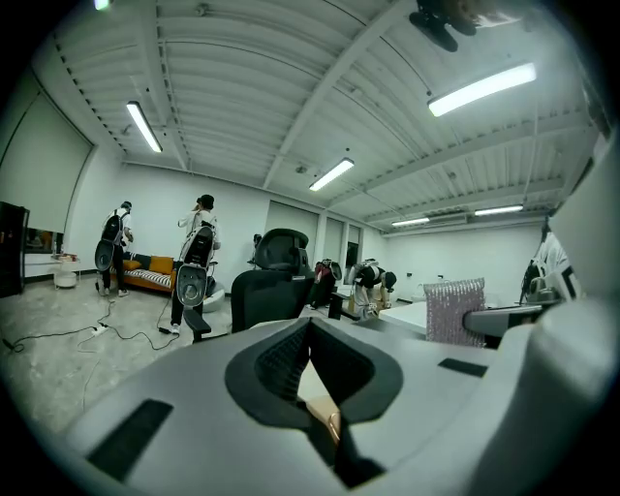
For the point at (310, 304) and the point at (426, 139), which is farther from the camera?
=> the point at (310, 304)
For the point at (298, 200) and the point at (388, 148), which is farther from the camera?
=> the point at (298, 200)
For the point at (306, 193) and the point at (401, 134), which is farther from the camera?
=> the point at (306, 193)
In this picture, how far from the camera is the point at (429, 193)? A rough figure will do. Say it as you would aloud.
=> nine feet
